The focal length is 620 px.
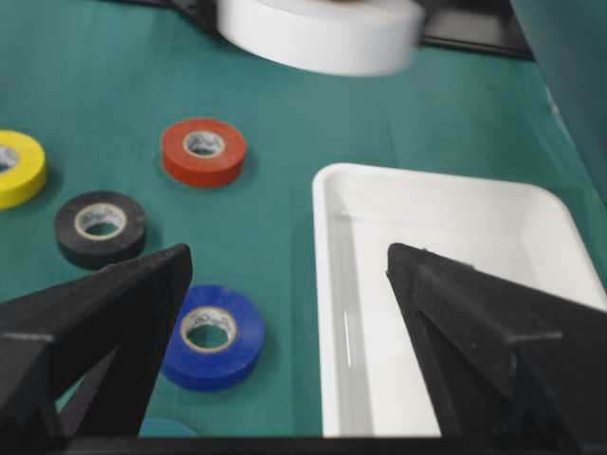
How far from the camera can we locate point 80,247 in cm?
43.0

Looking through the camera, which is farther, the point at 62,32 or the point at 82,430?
the point at 62,32

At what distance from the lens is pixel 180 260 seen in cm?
14.5

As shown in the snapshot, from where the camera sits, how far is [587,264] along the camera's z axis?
473 mm

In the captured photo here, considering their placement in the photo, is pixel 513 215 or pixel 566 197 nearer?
pixel 513 215

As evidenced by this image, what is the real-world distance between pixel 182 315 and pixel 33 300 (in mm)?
306

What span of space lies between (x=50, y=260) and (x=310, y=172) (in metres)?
0.23

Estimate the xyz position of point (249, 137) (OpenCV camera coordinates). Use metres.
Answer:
(-0.047, -0.091, 0.569)

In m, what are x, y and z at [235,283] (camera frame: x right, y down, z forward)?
(-0.048, 0.035, 0.451)

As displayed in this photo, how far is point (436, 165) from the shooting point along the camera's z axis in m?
0.59

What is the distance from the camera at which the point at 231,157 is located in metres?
0.52

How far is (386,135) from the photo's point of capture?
61.1 centimetres

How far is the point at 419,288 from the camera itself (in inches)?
5.22

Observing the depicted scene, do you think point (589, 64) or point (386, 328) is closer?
point (386, 328)

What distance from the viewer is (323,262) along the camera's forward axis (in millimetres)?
427

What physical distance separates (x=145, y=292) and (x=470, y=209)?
0.44 m

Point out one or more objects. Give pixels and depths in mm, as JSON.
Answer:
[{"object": "case", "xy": [455, 246], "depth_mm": 518}]

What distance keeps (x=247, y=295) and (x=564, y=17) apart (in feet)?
1.61
